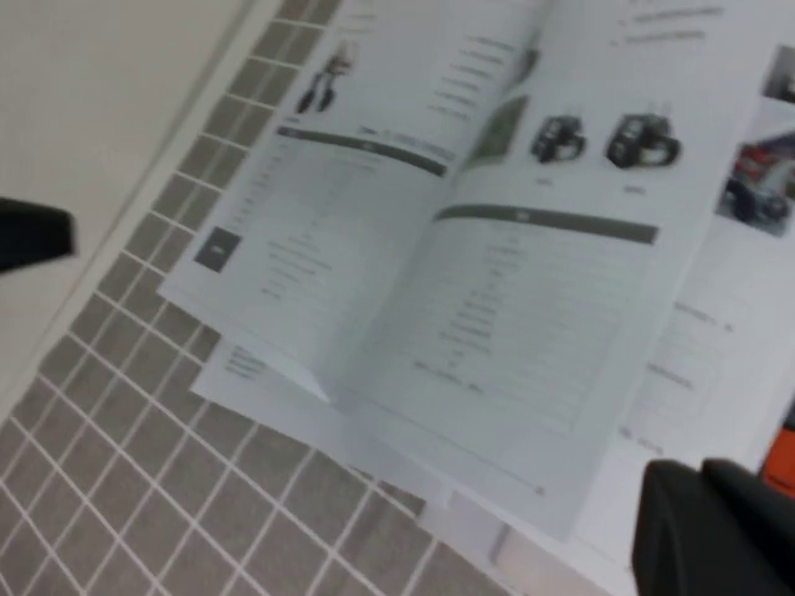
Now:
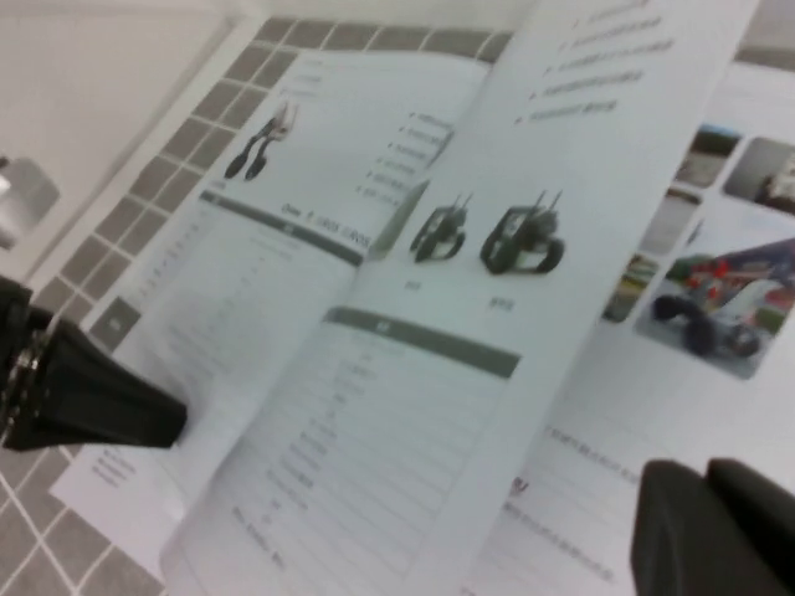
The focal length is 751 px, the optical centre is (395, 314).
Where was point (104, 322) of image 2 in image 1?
[207, 249]
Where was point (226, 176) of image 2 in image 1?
[298, 112]
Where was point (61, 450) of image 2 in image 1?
[190, 358]
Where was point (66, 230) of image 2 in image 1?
[146, 171]
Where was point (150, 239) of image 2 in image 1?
[234, 172]
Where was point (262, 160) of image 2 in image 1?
[331, 93]
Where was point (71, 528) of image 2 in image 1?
[215, 416]
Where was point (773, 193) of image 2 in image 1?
[790, 89]
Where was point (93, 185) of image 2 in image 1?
[164, 128]
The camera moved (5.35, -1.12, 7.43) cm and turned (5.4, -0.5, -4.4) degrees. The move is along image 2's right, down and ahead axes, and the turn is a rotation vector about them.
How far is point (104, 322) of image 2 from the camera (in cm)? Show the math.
Same point in image 1: (207, 249)
Lens distortion: small
Without the rotation = (207, 249) rotated by (-5.4, 0.5, 4.4) degrees = (218, 306)
Disparity in x = 218 - 104 = 114 px
Pixels from centre = 218 - 395 = -177 px
Depth = (focal length * move right - pixels from centre * move ahead) / disparity = (751 * 5.35 - (-177) * 7.43) / 114 = (4017.85 - (-1315.11)) / 114 = 5332.96 / 114 = 46.8 cm
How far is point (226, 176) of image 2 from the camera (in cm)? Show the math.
Same point in image 1: (298, 112)
Lens distortion: small
Without the rotation = (298, 112) rotated by (-5.4, 0.5, 4.4) degrees = (319, 180)
Disparity in x = 319 - 226 = 93 px
Pixels from centre = 319 - 395 = -76 px
Depth = (focal length * move right - pixels from centre * move ahead) / disparity = (751 * 5.35 - (-76) * 7.43) / 93 = (4017.85 - (-564.68)) / 93 = 4582.53 / 93 = 49.3 cm
